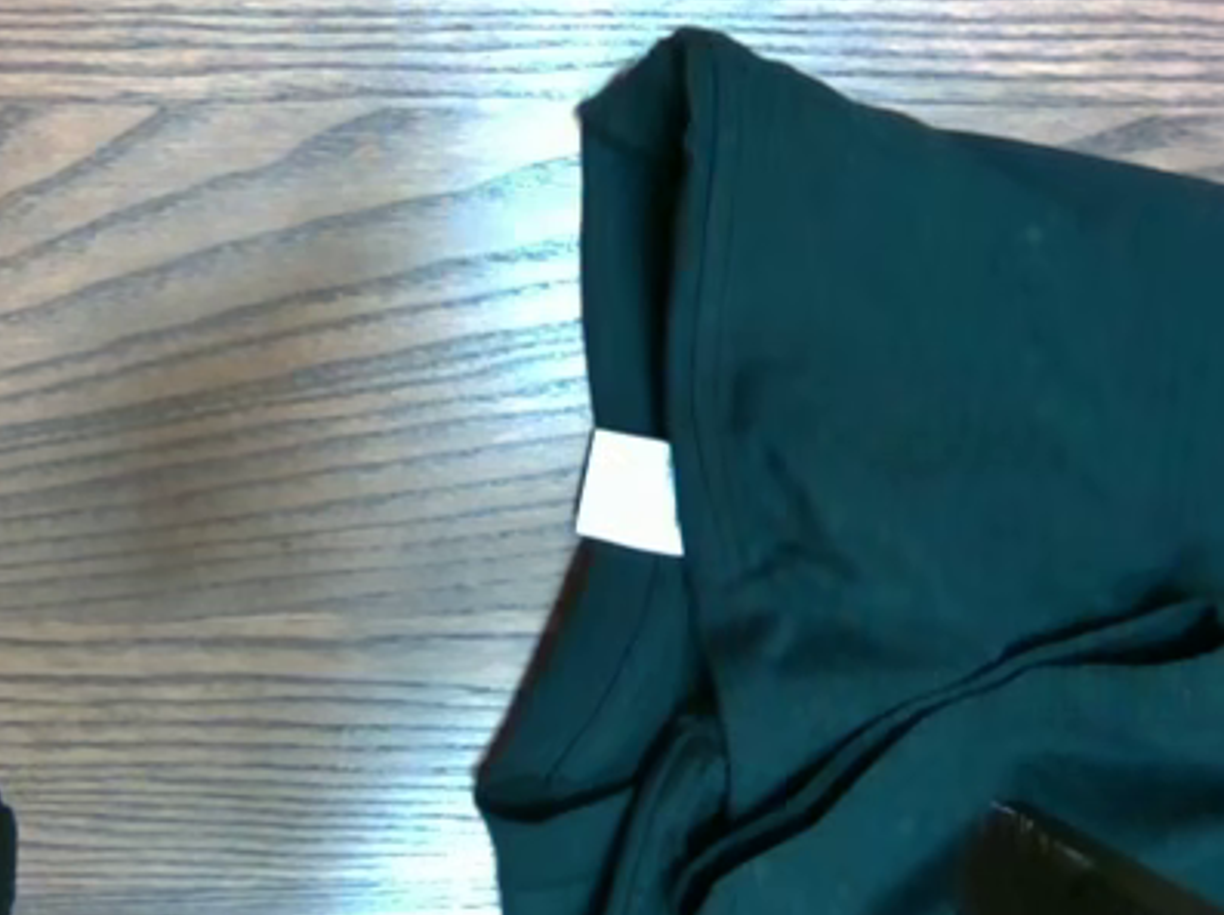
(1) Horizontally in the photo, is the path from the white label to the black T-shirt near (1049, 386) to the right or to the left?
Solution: right
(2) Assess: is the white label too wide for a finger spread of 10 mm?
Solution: yep
